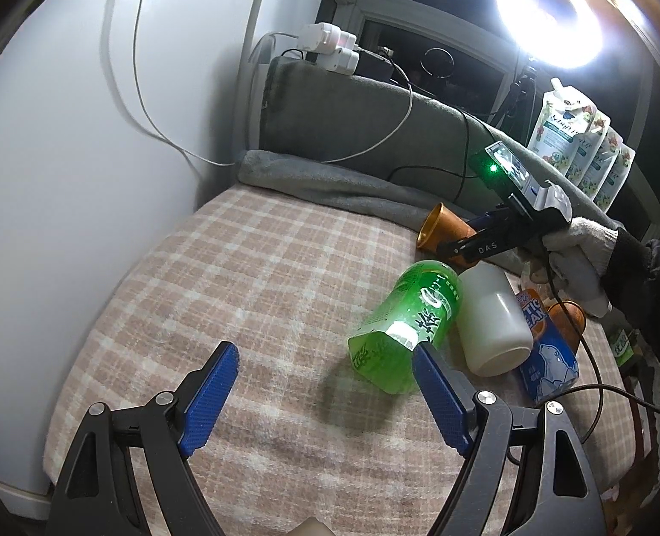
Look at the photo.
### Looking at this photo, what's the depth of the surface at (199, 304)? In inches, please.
Maybe 8.2in.

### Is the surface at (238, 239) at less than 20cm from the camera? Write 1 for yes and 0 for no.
0

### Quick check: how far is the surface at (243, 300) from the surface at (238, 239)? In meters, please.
The distance is about 0.090m.

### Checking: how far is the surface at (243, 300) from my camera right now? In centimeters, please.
About 22.4cm.

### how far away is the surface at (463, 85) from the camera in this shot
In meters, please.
I'd estimate 0.840m.

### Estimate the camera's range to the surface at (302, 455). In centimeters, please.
Approximately 13.9cm.

